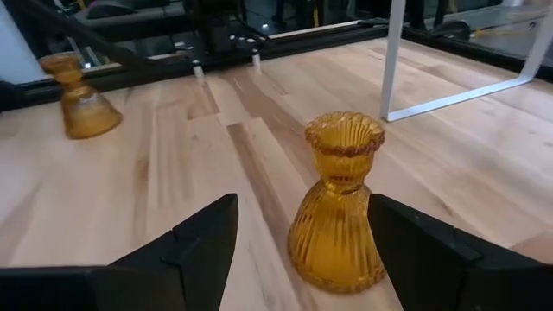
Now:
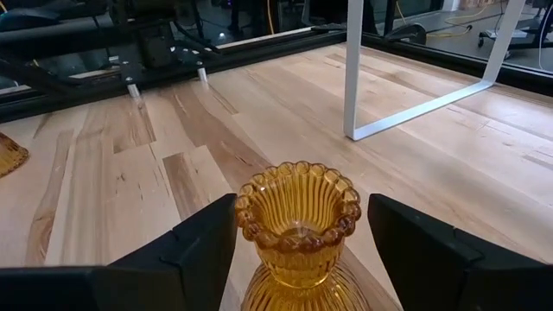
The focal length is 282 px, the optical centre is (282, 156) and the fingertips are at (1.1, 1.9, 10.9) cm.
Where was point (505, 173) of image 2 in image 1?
[523, 155]
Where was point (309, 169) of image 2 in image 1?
[353, 116]
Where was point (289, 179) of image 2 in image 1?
[340, 123]
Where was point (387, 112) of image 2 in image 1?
[421, 100]
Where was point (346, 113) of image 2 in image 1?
[383, 97]
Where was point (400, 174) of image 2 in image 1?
[426, 150]
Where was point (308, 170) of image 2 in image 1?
[352, 117]
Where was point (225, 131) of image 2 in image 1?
[276, 108]
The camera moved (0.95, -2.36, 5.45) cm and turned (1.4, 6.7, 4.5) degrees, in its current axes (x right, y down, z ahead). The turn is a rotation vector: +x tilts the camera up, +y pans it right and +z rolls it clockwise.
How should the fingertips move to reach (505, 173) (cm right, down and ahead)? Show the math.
Match in image 1: (523, 155)
Lens distortion: small
With the camera's turn undone = (523, 155) rotated by (-1.4, -6.7, -4.5) degrees = (470, 146)
Disparity in x = 470 - 505 = -35 px
Pixels from centre = 470 - 282 = 188 px
Depth = (focal length * move right - pixels from centre * move ahead) / disparity = (282 * 0.95 - 188 * 5.45) / (-35) = (267.9 - 1024.6) / (-35) = -756.7 / (-35) = 21.6 cm
Right of the camera ≈ 17.4 cm
Down from the camera ≈ 1.3 cm
Offset = (right, down, depth) - fingertips = (17.4, 1.3, 21.6) - (1.1, 1.9, 10.9) = (16.3, -0.6, 10.7) cm
Between the fingers? no
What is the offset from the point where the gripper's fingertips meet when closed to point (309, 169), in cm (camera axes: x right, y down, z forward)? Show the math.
Match in image 1: (353, 116)
Lens distortion: small
With the camera's turn undone = (353, 116) rotated by (-1.4, -6.7, -4.5) degrees = (316, 120)
Disparity in y = 120 - 169 = -49 px
Pixels from centre = 120 - 156 = -36 px
Depth = (focal length * move down - pixels from centre * move ahead) / disparity = (282 * (-2.36) - (-36) * 5.45) / (-49) = (-665.52 - (-196.2)) / (-49) = -469.32 / (-49) = 9.6 cm
Right of the camera = (x - centre x) * depth / focal length = (309 - 282) * 9.6 / 282 = 0.9 cm
Down from the camera = (y - centre y) * depth / focal length = (169 - 156) * 9.6 / 282 = 0.4 cm
Offset = (right, down, depth) - fingertips = (0.9, 0.4, 9.6) - (1.1, 1.9, 10.9) = (-0.2, -1.5, -1.3) cm
Between the fingers? maybe
